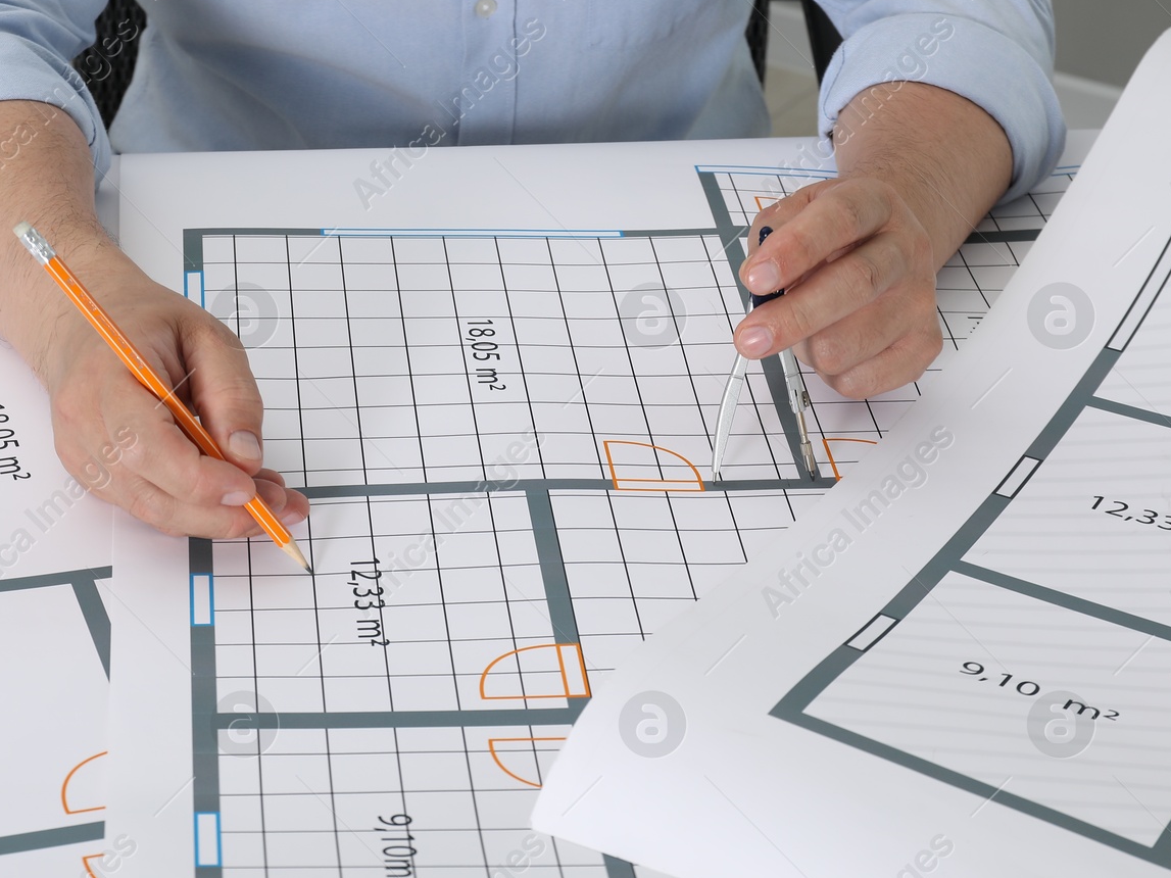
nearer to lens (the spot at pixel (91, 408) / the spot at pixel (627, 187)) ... The spot at pixel (91, 408).
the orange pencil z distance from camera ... 742 millimeters.
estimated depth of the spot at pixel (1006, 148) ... 916 millimeters.
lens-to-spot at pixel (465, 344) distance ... 836 millimeters.
